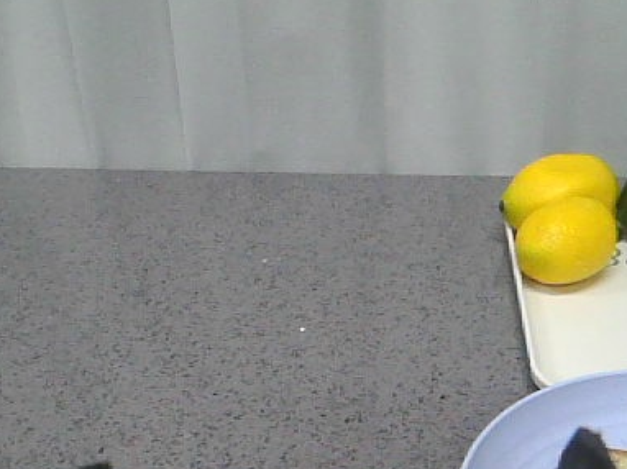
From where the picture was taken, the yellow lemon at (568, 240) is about 52.4 cm away.
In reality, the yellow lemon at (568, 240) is 6.4 cm wide.
